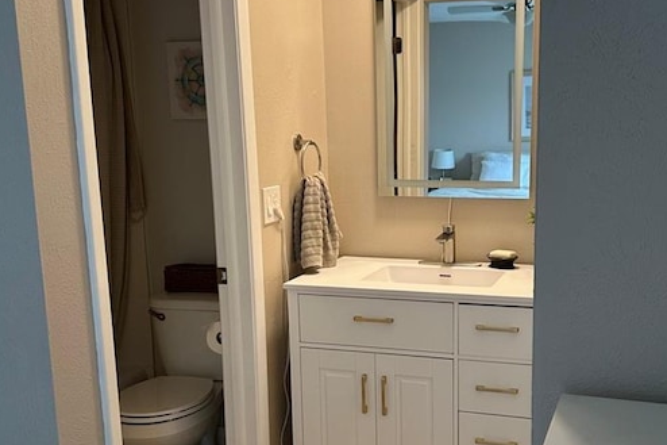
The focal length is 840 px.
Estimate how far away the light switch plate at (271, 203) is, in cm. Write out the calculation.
Edges: (270, 185), (274, 225)
True span ≈ 13.2 cm
Span in the image = √((274 - 270)² + (225 - 185)²) = 40 px
Depth = focal length · true span / span in the image = 840 · 13.2 / 40 = 277.2 cm
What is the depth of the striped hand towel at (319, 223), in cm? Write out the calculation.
Edges: (316, 173), (316, 272)
True span ≈ 35.1 cm
Span in the image = 272 - 173 = 99 px
Depth = focal length · true span / span in the image = 840 · 35.1 / 99 = 297.8 cm
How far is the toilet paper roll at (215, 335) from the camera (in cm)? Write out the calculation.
Edges: (217, 320), (218, 355)
True span ≈ 12.1 cm
Span in the image = √((218 - 217)² + (355 - 320)²) = 35 px
Depth = focal length · true span / span in the image = 840 · 12.1 / 35 = 290.4 cm
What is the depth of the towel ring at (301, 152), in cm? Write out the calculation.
Edges: (297, 134), (308, 173)
True span ≈ 14.7 cm
Span in the image = √((308 - 297)² + (173 - 134)²) = 41 px
Depth = focal length · true span / span in the image = 840 · 14.7 / 41 = 301.2 cm
